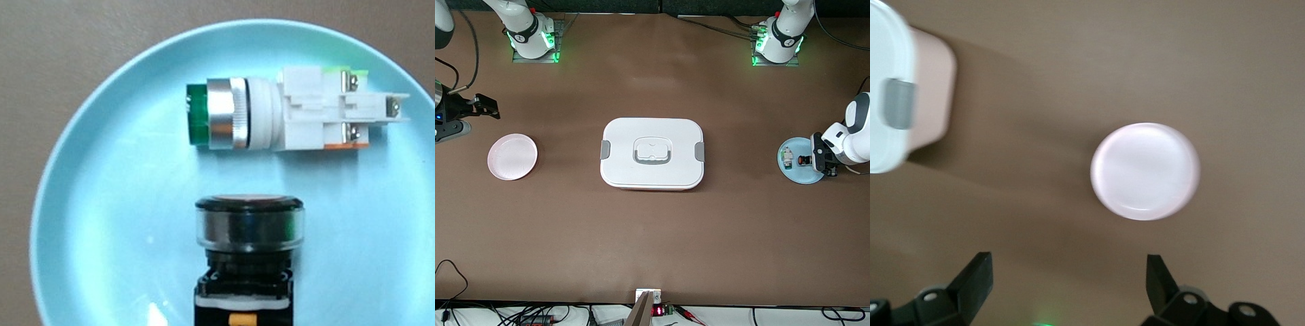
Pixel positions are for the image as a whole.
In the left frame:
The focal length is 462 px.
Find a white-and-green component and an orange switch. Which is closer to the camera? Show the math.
White-and-green component: at (291, 114), depth ≈ 16.6 cm
Orange switch: at (245, 296), depth ≈ 13.8 cm
Comparison: 13.8 < 16.6
Answer: orange switch
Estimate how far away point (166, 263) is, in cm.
19.8
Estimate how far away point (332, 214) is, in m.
0.207
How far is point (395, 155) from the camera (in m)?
0.207
